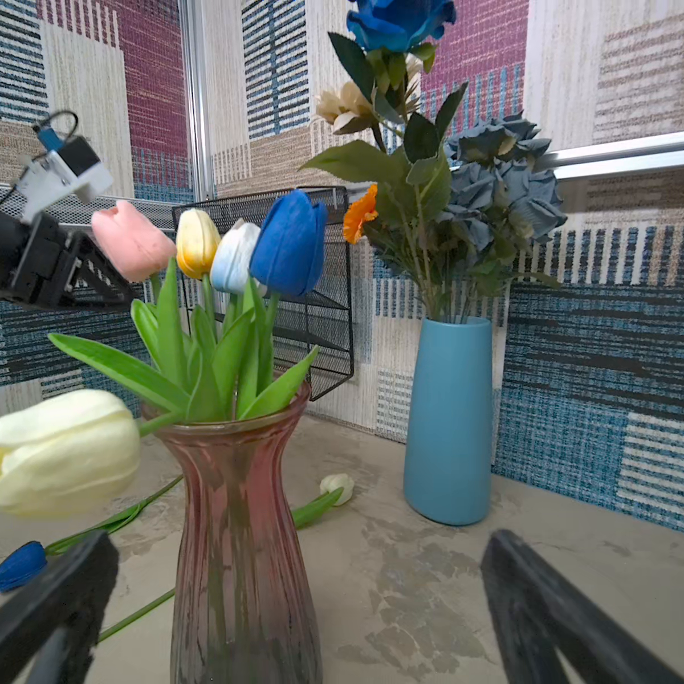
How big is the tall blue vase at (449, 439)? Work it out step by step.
Actual size ≈ 21.2 cm
Edges: (444, 523), (458, 324)
Size in pixels = √((458 - 444)² + (523 - 324)²) = 199 px
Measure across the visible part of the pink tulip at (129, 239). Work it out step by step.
Actual size ≈ 3.2 cm
Edges: (110, 261), (148, 220)
Size in pixels = √((148 - 110)² + (261 - 220)²) = 56 px
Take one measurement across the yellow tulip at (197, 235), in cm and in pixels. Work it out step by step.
Actual size ≈ 4.4 cm
Edges: (189, 276), (203, 211)
Size in pixels = √((203 - 189)² + (276 - 211)²) = 66 px
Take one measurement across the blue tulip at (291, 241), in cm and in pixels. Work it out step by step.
Actual size ≈ 3.2 cm
Edges: (260, 231), (324, 253)
Size in pixels = √((324 - 260)² + (253 - 231)²) = 68 px
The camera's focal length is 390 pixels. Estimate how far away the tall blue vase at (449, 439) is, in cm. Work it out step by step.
Depth = focal length × actual size / size in pixels = 390 × 21.2 / 199 = 41.5 cm
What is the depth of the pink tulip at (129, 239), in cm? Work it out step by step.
Depth = focal length × actual size / size in pixels = 390 × 3.2 / 56 = 22.3 cm
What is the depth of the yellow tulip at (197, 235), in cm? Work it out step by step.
Depth = focal length × actual size / size in pixels = 390 × 4.4 / 66 = 26.0 cm
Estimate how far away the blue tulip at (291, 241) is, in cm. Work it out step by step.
Depth = focal length × actual size / size in pixels = 390 × 3.2 / 68 = 18.4 cm
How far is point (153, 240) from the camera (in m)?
0.224
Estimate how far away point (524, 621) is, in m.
0.081
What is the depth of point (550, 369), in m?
0.519
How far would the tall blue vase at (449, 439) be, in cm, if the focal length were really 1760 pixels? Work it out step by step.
Depth = focal length × actual size / size in pixels = 1760 × 21.2 / 199 = 187.5 cm
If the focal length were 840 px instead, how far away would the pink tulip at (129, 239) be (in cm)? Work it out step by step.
Depth = focal length × actual size / size in pixels = 840 × 3.2 / 56 = 48.0 cm
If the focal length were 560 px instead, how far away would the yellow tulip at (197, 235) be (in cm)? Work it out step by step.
Depth = focal length × actual size / size in pixels = 560 × 4.4 / 66 = 37.3 cm
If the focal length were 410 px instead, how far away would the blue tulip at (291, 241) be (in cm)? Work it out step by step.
Depth = focal length × actual size / size in pixels = 410 × 3.2 / 68 = 19.3 cm
